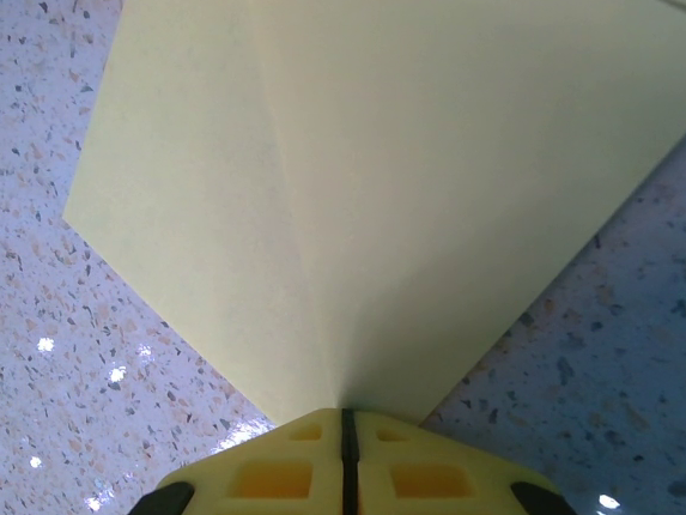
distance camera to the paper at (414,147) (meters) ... 0.074
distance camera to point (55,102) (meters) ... 0.108
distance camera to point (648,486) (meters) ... 0.071
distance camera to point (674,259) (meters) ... 0.063
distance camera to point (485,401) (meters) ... 0.079
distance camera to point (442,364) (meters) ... 0.081
